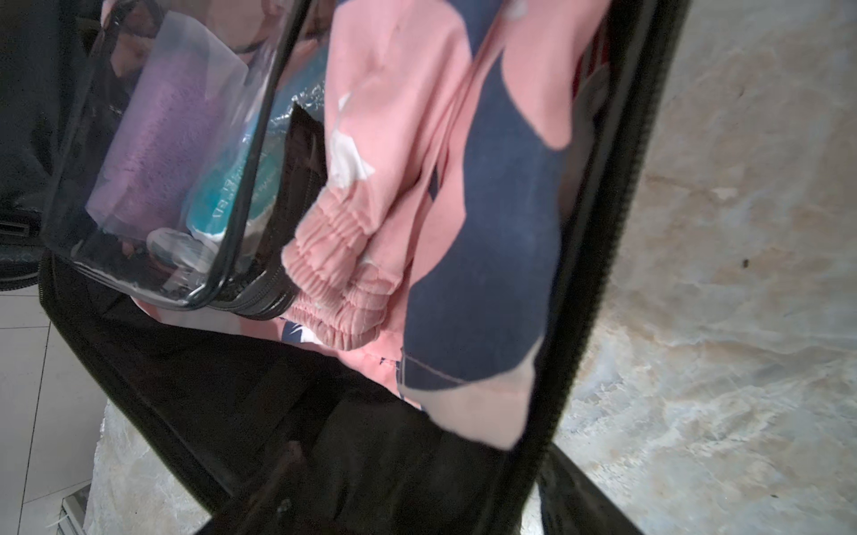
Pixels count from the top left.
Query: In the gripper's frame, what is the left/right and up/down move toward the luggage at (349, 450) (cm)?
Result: It's 2.5 cm left and 2.6 cm down.
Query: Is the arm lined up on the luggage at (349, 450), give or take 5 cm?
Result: yes
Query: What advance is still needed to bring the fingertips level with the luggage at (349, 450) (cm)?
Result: That'd be 2.2 cm.
